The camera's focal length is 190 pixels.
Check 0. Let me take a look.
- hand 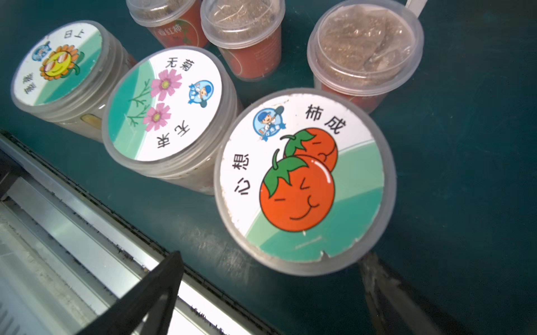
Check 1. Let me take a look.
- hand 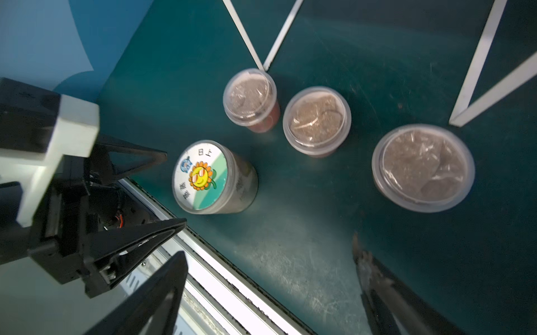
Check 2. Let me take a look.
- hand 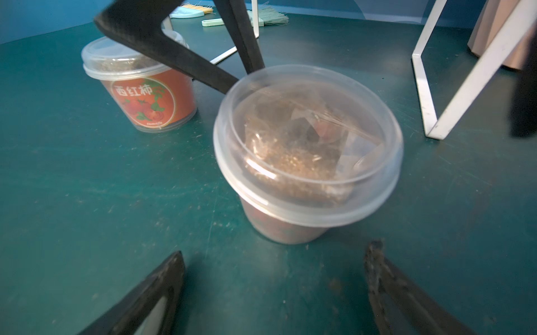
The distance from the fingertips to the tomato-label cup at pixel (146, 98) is 154mm.
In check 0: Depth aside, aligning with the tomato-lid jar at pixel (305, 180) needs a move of 16mm to the right and 41mm up.
